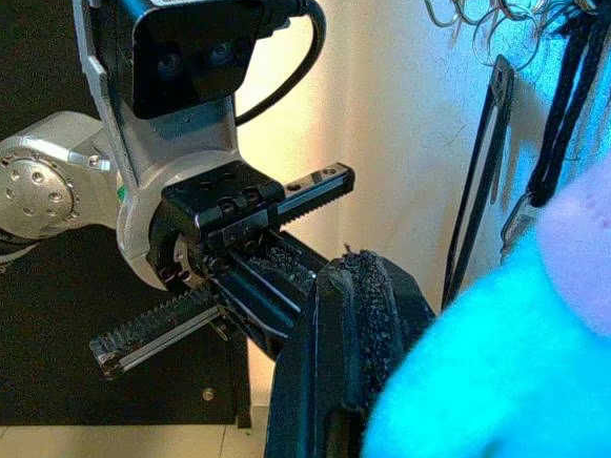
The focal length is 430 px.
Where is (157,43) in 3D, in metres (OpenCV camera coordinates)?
(-0.039, -0.049, 0.110)

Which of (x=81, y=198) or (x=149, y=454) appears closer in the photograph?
(x=81, y=198)

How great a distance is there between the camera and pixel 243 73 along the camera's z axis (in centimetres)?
14.1

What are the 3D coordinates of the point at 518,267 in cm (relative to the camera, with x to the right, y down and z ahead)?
(3.1, 0.6, 6.1)

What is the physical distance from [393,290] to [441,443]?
0.099 feet

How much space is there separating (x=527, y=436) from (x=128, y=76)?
12.0cm

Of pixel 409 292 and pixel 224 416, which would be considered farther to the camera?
pixel 224 416

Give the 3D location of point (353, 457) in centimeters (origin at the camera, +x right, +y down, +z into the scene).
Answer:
(0.7, 3.5, 6.6)

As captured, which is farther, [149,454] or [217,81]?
[149,454]

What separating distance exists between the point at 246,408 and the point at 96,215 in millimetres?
839

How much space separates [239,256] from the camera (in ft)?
0.452

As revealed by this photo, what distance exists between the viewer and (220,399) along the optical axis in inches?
37.55

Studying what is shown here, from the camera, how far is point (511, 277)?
6.1 centimetres

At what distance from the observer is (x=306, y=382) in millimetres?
70

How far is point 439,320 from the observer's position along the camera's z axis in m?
0.064

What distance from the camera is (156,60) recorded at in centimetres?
11.4

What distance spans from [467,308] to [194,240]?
0.095 meters

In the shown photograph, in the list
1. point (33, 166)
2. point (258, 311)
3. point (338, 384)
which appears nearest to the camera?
point (338, 384)

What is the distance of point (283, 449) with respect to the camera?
2.54 inches

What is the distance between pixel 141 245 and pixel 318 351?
113 mm

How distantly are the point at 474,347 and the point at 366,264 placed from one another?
35mm

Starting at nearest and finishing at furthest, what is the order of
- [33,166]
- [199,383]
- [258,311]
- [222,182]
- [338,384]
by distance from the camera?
[338,384] < [258,311] < [222,182] < [33,166] < [199,383]

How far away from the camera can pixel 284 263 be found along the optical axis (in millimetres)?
138
